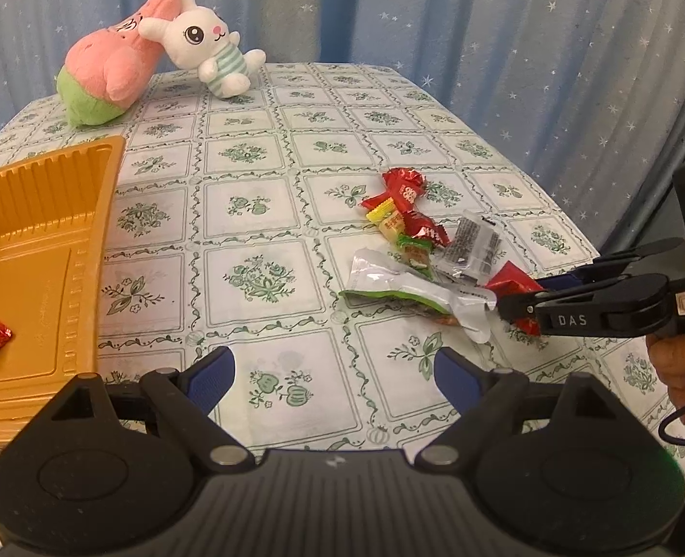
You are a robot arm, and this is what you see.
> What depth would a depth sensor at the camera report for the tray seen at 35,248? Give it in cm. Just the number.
24
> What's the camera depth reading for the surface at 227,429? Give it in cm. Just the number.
19
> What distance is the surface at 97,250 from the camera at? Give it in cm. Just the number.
18
